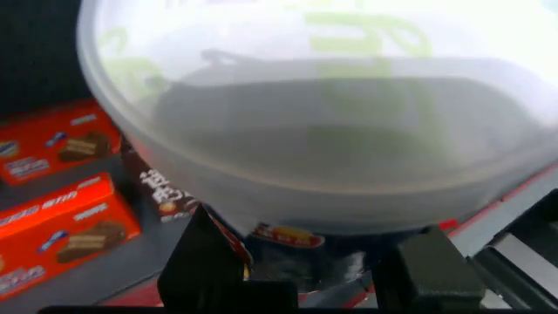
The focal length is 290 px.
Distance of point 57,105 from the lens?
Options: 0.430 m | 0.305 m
0.430 m
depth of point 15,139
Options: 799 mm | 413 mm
413 mm
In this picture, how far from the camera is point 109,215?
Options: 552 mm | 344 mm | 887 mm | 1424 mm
344 mm
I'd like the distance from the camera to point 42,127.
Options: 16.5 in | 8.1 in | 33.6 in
16.5 in
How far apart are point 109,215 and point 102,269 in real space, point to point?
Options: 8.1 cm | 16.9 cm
8.1 cm
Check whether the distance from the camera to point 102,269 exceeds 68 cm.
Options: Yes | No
No
